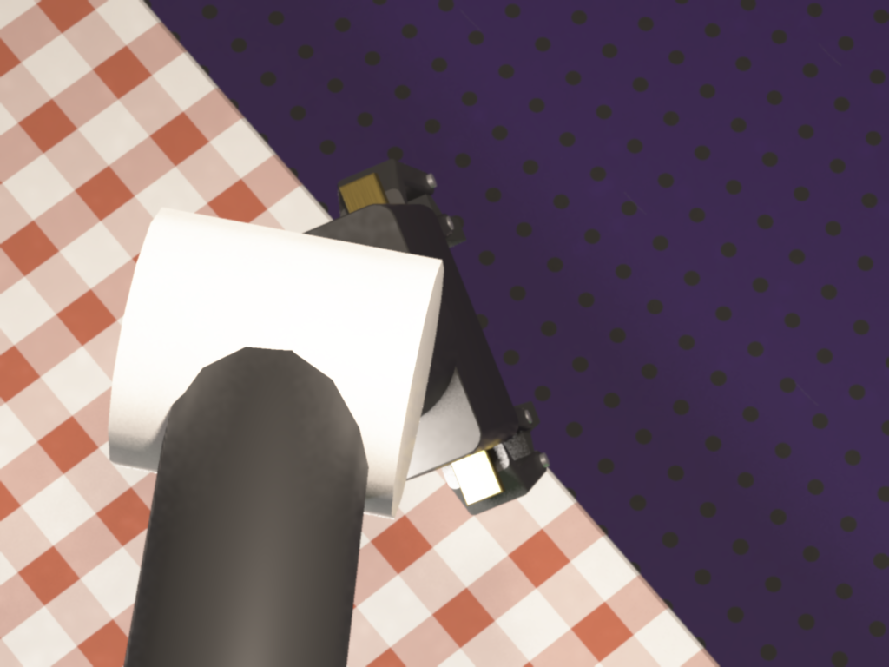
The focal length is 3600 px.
Input: what is distance of the surface at 688,332 to the camera
[feet]
Output: 8.4 ft
Input: How far back from the lens is the surface at 418,307? [feet]
Output: 3.0 ft
Input: Measure the surface at 693,451 to the surface at 80,633, straight line. [feet]
Output: 3.5 ft
